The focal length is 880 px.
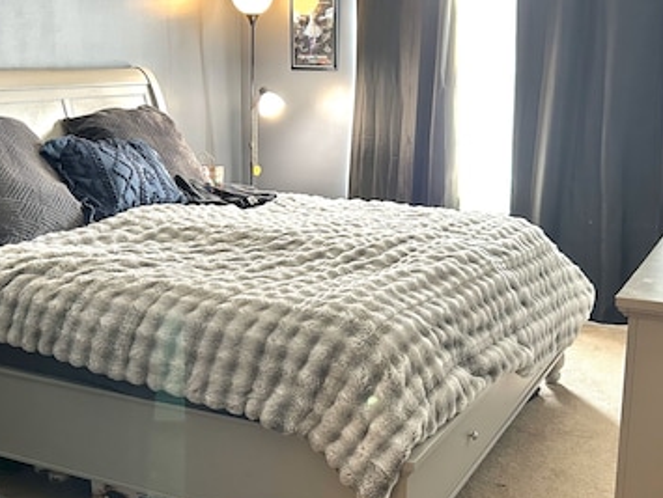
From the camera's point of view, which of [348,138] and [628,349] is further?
[348,138]

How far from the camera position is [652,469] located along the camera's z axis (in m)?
1.80

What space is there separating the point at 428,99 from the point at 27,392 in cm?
277

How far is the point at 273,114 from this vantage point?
5029 mm

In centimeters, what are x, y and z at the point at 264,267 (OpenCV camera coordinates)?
(-19, 5, 252)

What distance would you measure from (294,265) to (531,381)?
996 millimetres

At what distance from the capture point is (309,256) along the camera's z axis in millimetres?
2626

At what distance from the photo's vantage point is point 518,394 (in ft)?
9.46

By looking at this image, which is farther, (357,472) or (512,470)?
(512,470)

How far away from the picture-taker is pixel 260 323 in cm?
210

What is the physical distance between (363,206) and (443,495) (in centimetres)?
150

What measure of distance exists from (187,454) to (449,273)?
856 millimetres

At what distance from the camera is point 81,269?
2.45m

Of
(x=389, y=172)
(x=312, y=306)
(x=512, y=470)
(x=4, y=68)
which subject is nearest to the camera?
(x=312, y=306)

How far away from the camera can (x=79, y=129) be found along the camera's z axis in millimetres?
3495

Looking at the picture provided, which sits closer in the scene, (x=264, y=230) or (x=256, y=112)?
(x=264, y=230)

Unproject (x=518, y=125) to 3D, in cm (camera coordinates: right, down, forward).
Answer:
(92, -61, 438)

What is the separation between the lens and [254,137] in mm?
4964

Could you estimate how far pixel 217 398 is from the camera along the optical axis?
210 centimetres

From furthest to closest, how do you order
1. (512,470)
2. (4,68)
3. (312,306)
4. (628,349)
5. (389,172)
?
(389,172) → (4,68) → (512,470) → (312,306) → (628,349)

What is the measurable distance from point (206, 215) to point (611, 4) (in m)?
2.15

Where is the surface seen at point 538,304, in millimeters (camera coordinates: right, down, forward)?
(663, 180, 2830)

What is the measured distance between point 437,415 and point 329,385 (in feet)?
0.91
